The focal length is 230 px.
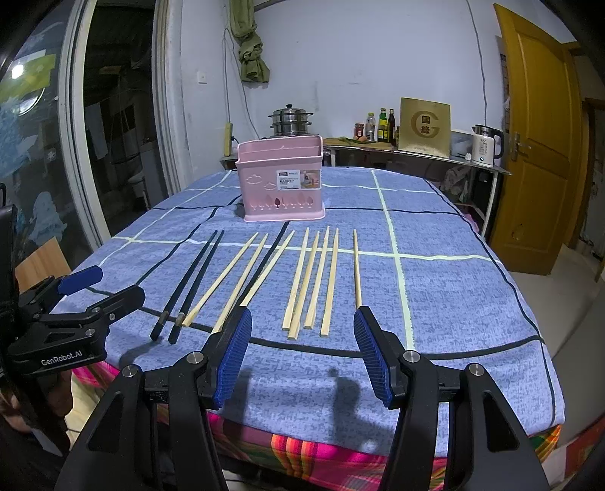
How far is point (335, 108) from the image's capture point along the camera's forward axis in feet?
4.781

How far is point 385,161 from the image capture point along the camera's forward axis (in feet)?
4.771

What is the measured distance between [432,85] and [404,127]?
618 millimetres

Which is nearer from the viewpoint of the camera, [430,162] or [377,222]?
[377,222]

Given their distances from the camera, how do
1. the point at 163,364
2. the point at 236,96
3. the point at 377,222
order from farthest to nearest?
the point at 236,96 → the point at 377,222 → the point at 163,364

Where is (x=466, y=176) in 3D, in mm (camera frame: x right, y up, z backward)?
(1136, 534, -1241)

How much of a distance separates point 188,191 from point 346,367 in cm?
68.1

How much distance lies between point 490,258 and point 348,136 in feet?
5.088

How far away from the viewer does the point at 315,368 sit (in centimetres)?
16.6

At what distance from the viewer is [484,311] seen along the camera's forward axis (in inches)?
7.21

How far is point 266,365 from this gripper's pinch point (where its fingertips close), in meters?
0.073

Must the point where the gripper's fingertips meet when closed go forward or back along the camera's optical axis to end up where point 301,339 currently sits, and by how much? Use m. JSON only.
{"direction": "forward", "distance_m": 0.063}

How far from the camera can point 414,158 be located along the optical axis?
137.7 centimetres

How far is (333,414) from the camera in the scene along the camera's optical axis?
0.126 meters

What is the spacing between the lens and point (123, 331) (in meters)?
0.191

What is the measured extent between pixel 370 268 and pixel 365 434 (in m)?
0.190

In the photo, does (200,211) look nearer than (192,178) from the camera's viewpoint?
Yes

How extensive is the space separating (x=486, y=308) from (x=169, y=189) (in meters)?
1.645

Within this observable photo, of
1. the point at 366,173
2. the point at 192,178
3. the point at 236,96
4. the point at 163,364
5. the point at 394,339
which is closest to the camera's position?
the point at 394,339

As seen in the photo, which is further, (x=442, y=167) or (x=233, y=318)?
(x=442, y=167)

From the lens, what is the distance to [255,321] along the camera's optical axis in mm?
213

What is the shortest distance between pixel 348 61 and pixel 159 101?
1312mm

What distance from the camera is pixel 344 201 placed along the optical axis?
46.2 centimetres

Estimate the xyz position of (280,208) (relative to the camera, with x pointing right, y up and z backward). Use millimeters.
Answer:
(-35, 78, -398)

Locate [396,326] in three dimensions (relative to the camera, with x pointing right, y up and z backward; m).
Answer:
(0.086, -0.066, -0.191)

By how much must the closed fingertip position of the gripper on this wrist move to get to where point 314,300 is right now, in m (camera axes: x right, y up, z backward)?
(0.012, -0.010, -0.099)

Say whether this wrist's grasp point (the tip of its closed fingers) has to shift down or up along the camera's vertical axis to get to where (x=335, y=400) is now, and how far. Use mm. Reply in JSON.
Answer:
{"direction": "down", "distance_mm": 61}
